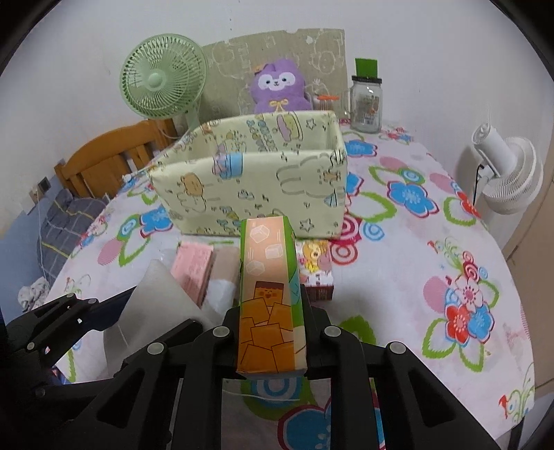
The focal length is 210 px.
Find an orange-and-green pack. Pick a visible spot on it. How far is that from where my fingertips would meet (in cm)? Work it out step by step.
Where the fingertips would meet: at (277, 295), depth ≈ 12.9 cm
Orange-and-green pack: at (268, 298), depth ≈ 7.5 cm
Ahead = object depth − fingertip depth = 7.5 − 12.9 = -5.4 cm
Right of the fingertips ≈ -0.3 cm
Down from the fingertips ≈ -1.4 cm
Straight-line distance = √(ahead² + right² + down²) = √((-5.4)² + (-0.3)² + (-1.4)²) = 5.6 cm
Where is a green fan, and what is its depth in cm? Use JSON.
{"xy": [163, 78], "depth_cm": 29.9}
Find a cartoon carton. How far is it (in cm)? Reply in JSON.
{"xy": [317, 268], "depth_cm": 16.6}
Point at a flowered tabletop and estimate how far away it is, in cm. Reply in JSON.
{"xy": [416, 249], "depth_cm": 18.9}
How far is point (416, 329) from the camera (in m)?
0.135
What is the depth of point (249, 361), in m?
0.063
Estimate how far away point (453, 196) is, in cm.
23.9
